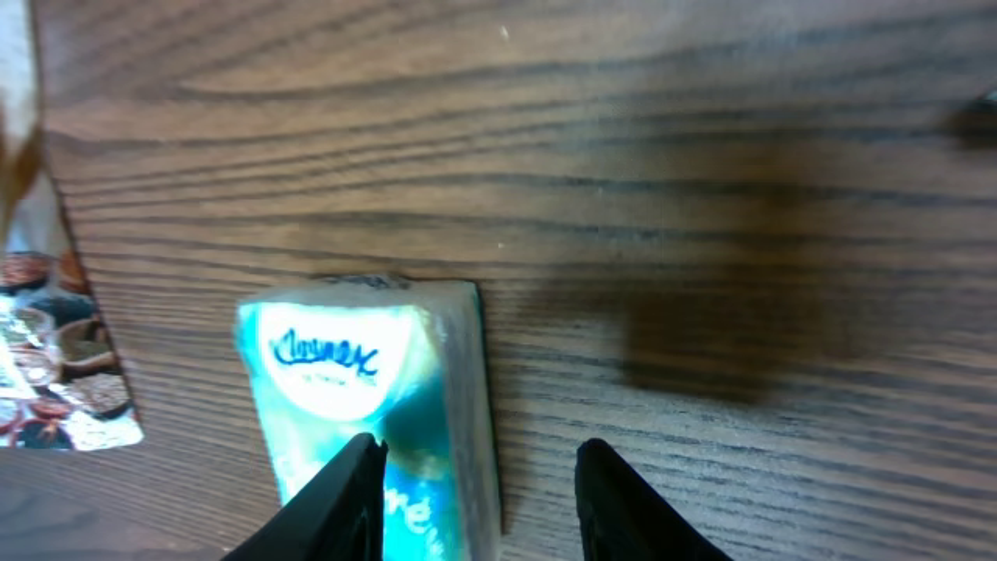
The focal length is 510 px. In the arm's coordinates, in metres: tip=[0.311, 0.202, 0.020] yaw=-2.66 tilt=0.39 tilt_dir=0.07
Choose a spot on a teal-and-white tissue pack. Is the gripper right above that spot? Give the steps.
Teal-and-white tissue pack: pixel (362, 349)
Spot straight below the gripper: (536, 395)
Gap right in the image ~ -0.029 m
Gap up in the image ~ 0.018 m
Image right, in the arm's axes = (cos(yaw), sin(yaw)) = (cos(-2.66), sin(-2.66)) = (-0.886, -0.463)
Image up, in the arm's axes = (-sin(yaw), cos(yaw)) = (0.463, -0.886)
Move = gap right * image right + gap up * image up = -0.029 * (-0.886, -0.463) + 0.018 * (0.463, -0.886) = (0.034, -0.003) m
Target = tip + move = (0.311, 0.202) + (0.034, -0.003) = (0.345, 0.199) m
Distance to move = sqrt(0.034**2 + (-0.003)**2) = 0.034 m
Lined up (within 0.02 m)? 0.034 >= 0.02, so no
